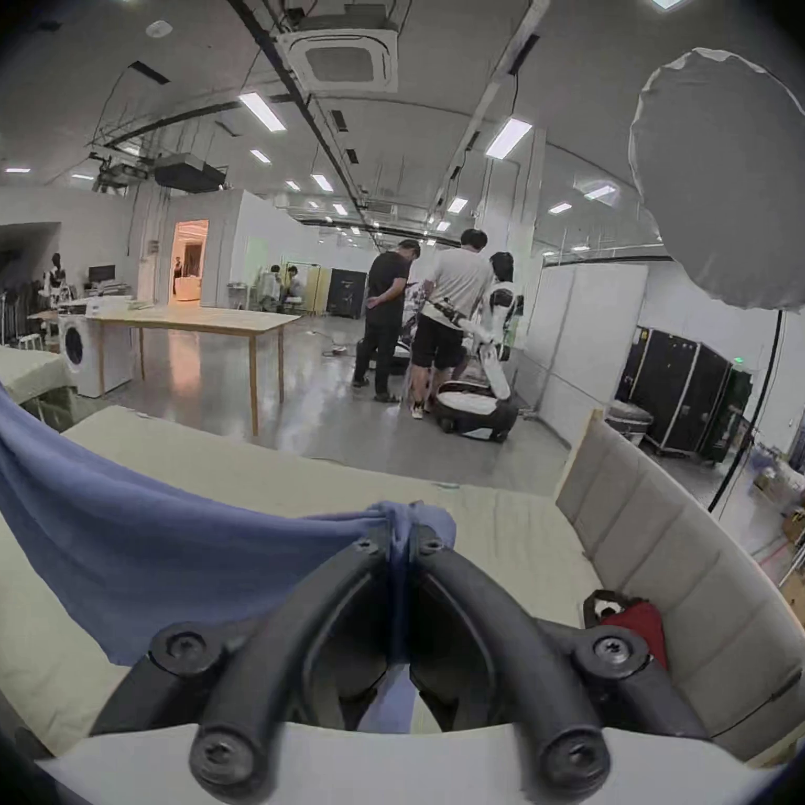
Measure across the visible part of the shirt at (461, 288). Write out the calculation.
Physical span ~ 41.8 cm
Edge pixels: (432, 275), (481, 298)
Span in pixels = sqrt((481 - 432)**2 + (298 - 275)**2) = 54 px
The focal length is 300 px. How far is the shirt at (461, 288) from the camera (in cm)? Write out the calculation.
Distance = focal length * physical span / span in pixels = 300 * 41.8 / 54 = 232.2 cm
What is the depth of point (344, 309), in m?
7.379
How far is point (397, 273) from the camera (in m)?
2.436
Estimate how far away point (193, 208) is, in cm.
492.4
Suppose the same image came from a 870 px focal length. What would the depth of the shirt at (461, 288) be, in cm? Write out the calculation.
Distance = focal length * physical span / span in pixels = 870 * 41.8 / 54 = 673.4 cm
